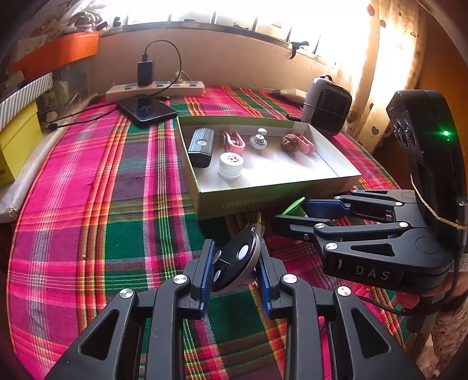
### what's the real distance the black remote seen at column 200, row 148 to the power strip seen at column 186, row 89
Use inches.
Estimated: 11.1 inches.

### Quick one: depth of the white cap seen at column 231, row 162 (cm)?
19.3 centimetres.

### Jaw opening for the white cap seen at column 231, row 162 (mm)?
Roughly 26 millimetres.

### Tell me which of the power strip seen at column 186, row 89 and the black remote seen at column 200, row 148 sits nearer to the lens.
The black remote, by the look of it.

